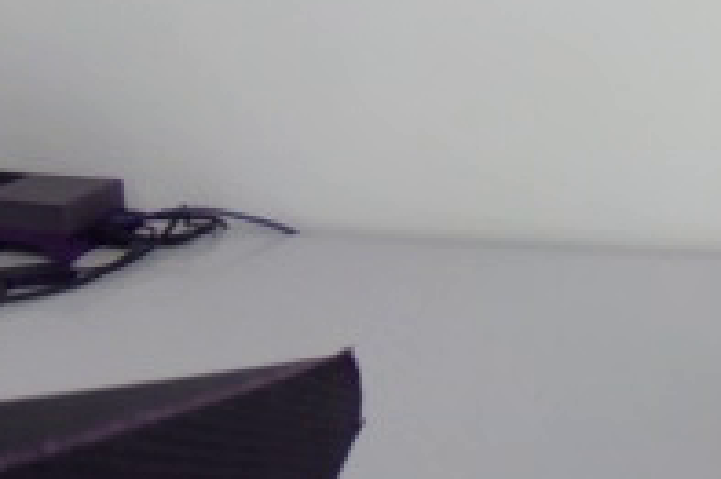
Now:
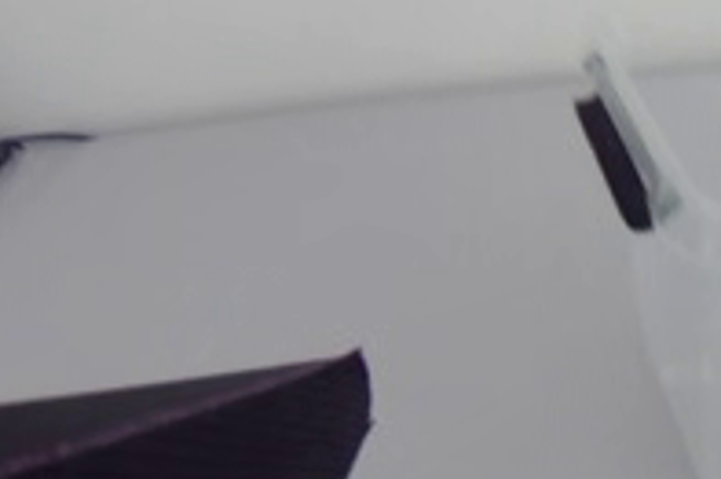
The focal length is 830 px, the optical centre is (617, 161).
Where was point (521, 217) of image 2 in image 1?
[713, 339]
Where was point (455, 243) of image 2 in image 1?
[651, 350]
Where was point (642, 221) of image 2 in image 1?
out of view
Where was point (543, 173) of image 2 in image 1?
out of view
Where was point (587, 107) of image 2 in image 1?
out of view
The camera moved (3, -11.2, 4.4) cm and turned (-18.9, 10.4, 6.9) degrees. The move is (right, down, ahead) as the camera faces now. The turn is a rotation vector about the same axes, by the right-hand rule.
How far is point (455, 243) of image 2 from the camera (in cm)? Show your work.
Same point in image 1: (651, 350)
Lens distortion: small
Corrected for the turn = (651, 350) rotated by (18.9, -10.4, -6.9) degrees = (505, 77)
Disparity in y = 77 - 243 = -166 px
Pixels from centre = 77 - 161 = -84 px
Depth = (focal length * move down - pixels from centre * move ahead) / disparity = (830 * (-11.2) - (-84) * 4.4) / (-166) = (-9296 - (-369.6)) / (-166) = -8926.4 / (-166) = 53.8 cm
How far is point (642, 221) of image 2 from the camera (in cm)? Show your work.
Same point in image 1: out of view, so can't triangulate
Estimated depth: about 29.1 cm
